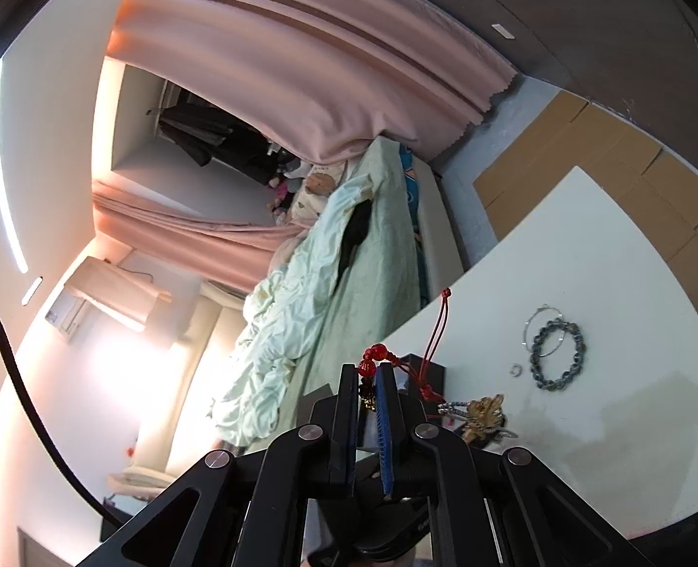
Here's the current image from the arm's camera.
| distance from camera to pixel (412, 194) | 116 cm |
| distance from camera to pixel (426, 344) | 42 cm |
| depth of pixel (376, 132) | 154 cm |
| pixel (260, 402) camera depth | 109 cm |
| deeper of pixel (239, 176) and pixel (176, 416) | Pixel (239, 176) |
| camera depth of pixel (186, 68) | 124 cm |
